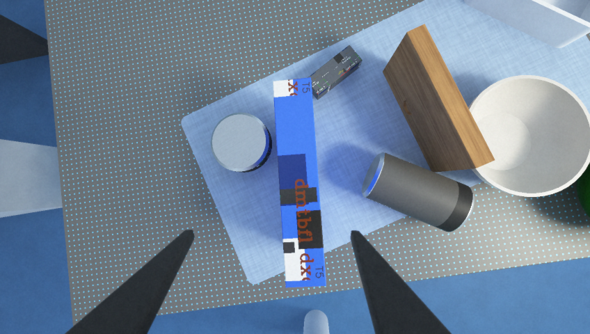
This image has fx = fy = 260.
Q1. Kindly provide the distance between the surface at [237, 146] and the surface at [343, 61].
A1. 0.193m

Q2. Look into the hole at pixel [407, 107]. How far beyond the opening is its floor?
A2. 0.004m

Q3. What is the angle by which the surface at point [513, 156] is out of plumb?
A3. 90°

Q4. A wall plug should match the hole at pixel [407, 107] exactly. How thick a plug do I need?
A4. 0.022m

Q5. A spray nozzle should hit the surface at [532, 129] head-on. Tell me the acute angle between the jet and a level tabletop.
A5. 52°

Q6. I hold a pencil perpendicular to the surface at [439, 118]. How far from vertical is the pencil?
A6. 90°

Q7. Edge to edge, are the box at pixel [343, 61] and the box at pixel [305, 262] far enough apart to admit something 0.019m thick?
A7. yes

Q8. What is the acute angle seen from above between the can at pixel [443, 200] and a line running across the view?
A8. 23°

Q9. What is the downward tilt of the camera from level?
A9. 85°

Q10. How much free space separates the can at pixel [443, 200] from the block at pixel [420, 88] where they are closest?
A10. 0.006m

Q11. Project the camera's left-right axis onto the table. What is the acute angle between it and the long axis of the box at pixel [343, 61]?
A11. 38°

